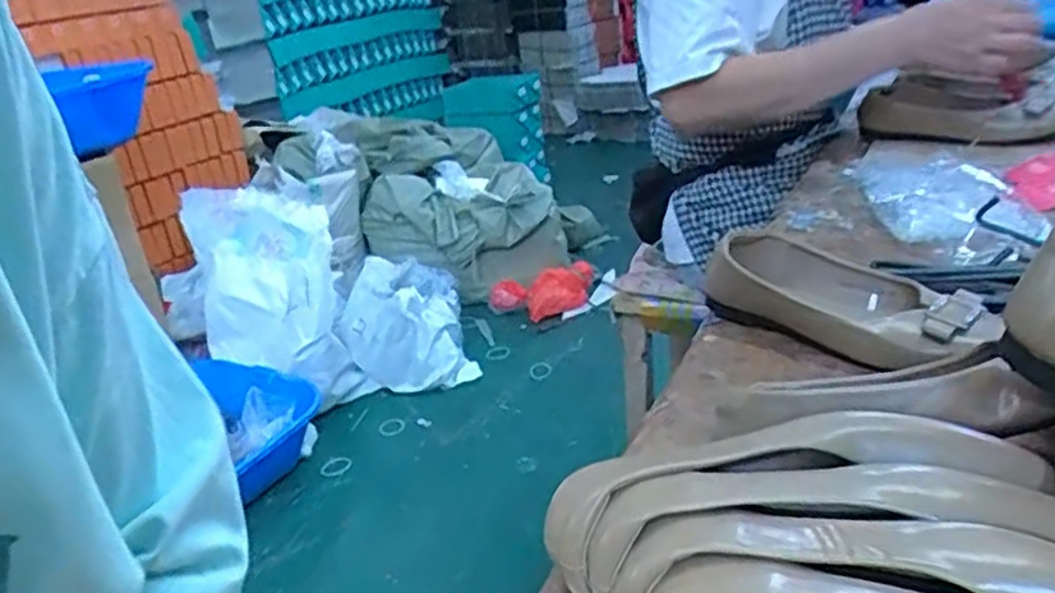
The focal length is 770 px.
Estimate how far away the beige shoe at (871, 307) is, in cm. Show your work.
Edges: (720, 242), (999, 337)
Physical size across the view: about 22.4 cm
Apparent size = sqrt((999 - 720)^2 + (337 - 242)^2) = 295 px
Depth = focal length * physical size / apparent size = 770 * 22.4 / 295 = 58.5 cm
